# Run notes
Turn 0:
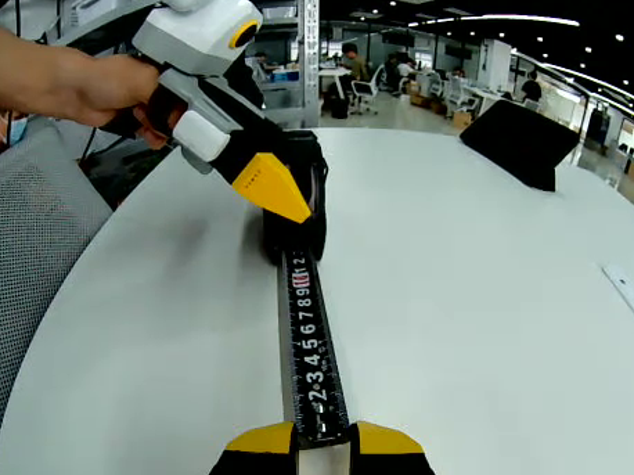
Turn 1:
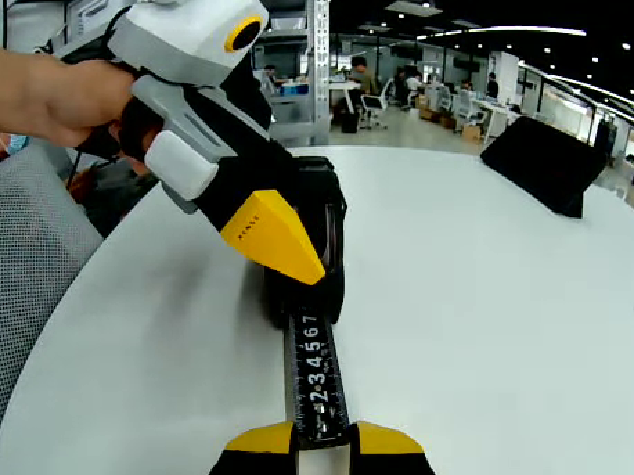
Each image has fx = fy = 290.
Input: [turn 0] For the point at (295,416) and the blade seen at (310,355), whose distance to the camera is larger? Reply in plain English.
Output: The blade seen at (310,355) is the farther one.
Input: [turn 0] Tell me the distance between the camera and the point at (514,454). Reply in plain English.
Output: The camera is 90 mm from the point at (514,454).
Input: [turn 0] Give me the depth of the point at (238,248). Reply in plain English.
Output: 236 mm from the camera.
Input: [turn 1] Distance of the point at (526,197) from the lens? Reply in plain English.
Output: The depth is 374 mm.
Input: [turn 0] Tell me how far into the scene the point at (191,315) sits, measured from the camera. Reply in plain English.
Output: Depth: 177 mm.
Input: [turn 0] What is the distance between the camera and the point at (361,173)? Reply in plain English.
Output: Around 364 mm.
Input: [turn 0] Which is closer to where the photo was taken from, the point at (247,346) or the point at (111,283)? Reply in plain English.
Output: The point at (247,346), it seems.
